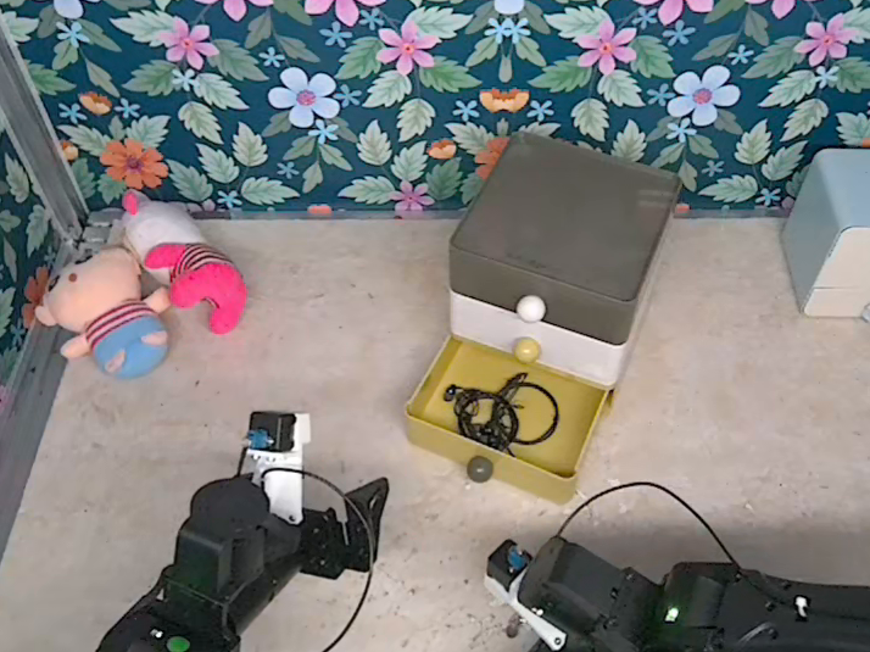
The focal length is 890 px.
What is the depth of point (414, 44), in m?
1.060
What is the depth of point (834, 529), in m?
0.948
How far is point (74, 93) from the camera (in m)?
1.112
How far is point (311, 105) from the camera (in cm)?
113.0
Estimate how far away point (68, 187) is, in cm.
121.4
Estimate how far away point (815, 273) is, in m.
1.057
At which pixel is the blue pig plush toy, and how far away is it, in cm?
(96, 291), 105.3 cm
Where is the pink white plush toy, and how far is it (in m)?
(172, 245), 1.066 m
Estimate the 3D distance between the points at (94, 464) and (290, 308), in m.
0.294
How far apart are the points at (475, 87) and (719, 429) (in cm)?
50.8
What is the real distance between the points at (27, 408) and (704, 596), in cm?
82.8
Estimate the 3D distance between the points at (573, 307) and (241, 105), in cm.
51.9
